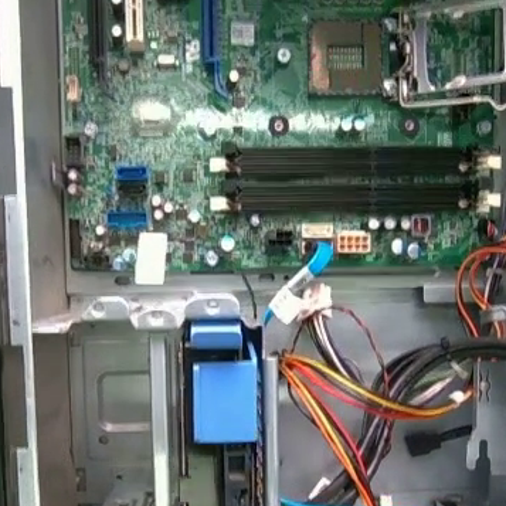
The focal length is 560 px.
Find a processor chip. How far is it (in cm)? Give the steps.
Pixel: (347, 53)
Edges: (345, 21), (345, 95)
Size in the image = 95 - 21 = 74 px
Physical size ~ 4.1 cm
Depth = focal length * physical size / size in the image = 560 * 4.1 / 74 = 31.0 cm
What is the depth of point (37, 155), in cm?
27.4
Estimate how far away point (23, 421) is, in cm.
17.1
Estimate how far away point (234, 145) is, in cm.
29.8
